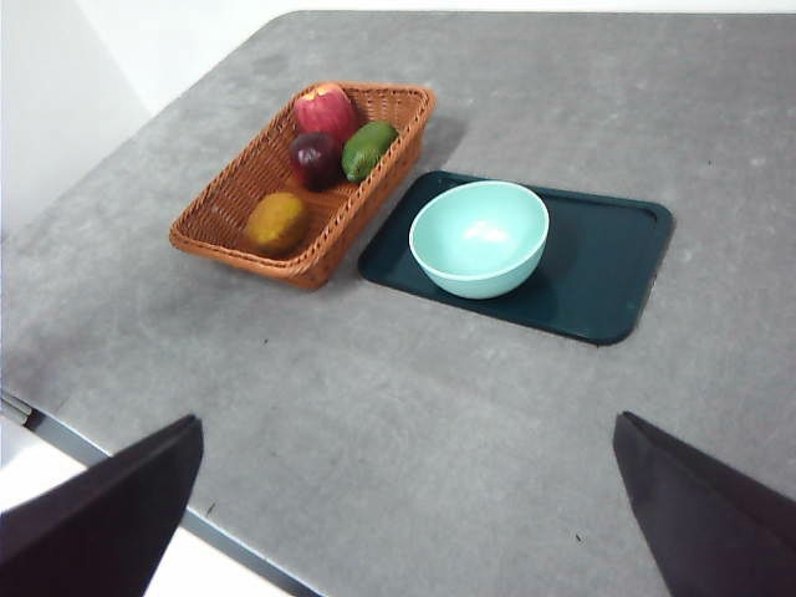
| more remote of the plate at [596, 261] and the basket at [236, 207] | basket |
| larger camera distance the golden fruit at [277, 222] or the red apple at [325, 111] | red apple |
| the green fruit at [367, 149] overall length (inches) | 3 |
